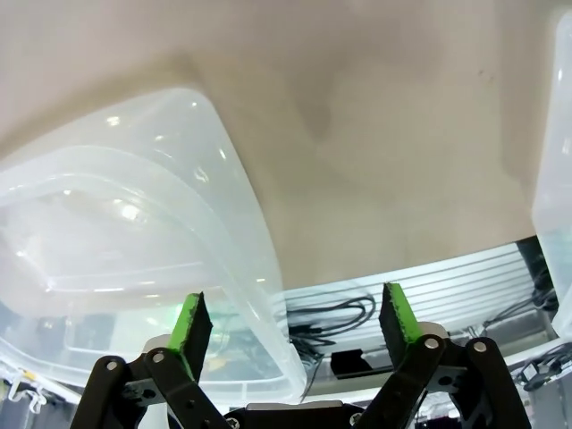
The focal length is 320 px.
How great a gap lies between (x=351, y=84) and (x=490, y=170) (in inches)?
4.32

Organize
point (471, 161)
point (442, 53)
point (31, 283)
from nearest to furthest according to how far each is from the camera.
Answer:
point (442, 53) → point (471, 161) → point (31, 283)

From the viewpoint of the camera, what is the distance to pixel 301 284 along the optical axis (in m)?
0.269

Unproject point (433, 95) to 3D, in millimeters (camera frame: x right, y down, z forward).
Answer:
(76, -66, 148)

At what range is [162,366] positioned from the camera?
94 millimetres

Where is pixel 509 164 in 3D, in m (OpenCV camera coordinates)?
(0.146, -0.038, 0.175)

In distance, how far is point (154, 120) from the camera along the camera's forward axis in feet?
0.526

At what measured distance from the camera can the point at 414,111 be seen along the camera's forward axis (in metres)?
0.156

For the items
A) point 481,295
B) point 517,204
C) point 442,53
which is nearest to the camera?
point 442,53

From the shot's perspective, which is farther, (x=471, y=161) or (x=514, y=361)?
(x=514, y=361)

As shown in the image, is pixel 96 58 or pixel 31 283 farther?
pixel 31 283

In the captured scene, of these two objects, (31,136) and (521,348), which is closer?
(31,136)

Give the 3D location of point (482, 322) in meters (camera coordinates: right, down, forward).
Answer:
(0.449, 0.230, 0.625)

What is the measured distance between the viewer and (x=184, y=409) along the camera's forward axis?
0.076 m

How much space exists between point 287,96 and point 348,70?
3.3cm

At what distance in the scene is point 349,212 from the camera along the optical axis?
0.210 m

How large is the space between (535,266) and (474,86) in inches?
15.23

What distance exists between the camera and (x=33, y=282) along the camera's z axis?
292mm

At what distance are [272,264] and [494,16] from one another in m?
0.216

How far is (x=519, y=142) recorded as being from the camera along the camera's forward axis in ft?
0.534

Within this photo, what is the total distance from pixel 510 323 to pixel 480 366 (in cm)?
71.0

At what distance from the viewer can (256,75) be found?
5.76 inches
